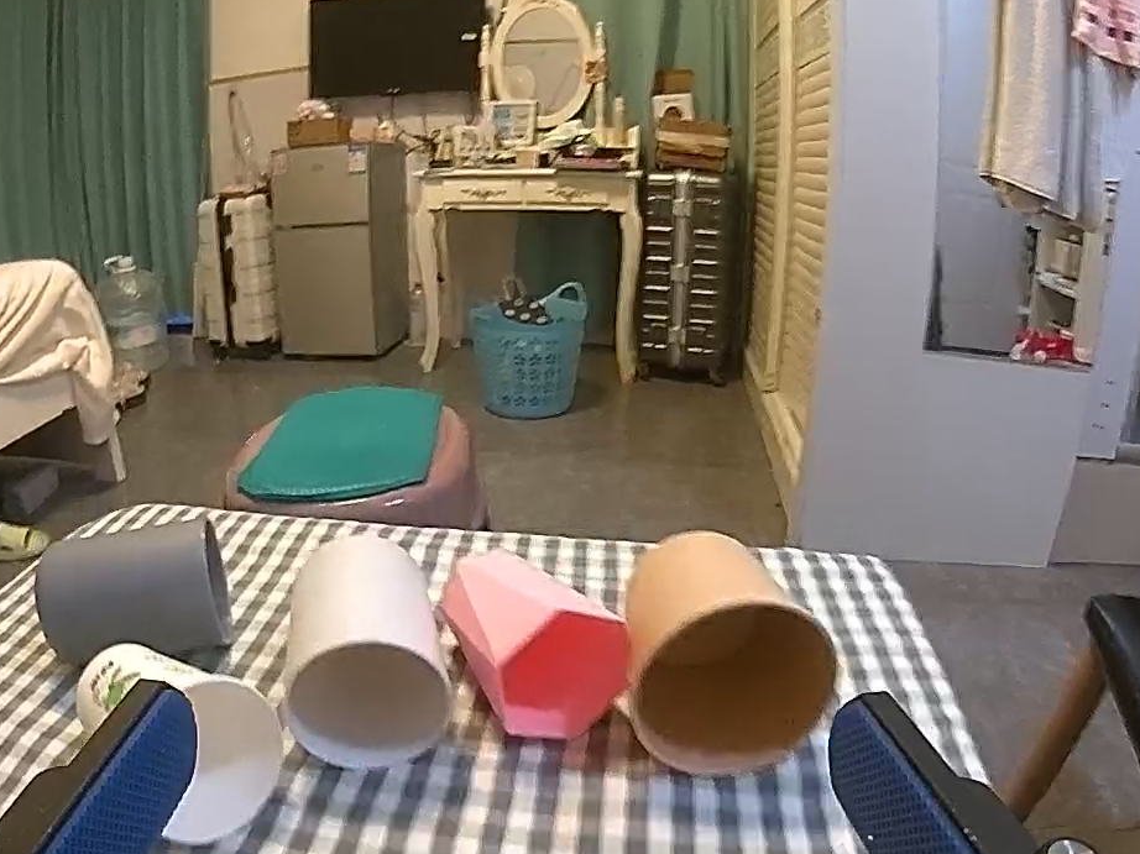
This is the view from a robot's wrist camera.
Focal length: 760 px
Which way should the white cup at (369, 696) be pushed to move it toward the nearest side edge of the photo, left or right? Left
In 'from the camera, the white cup at (369, 696) is on the ___ of the brown paper cup at (733, 667)', which option is incorrect, right or left? Right
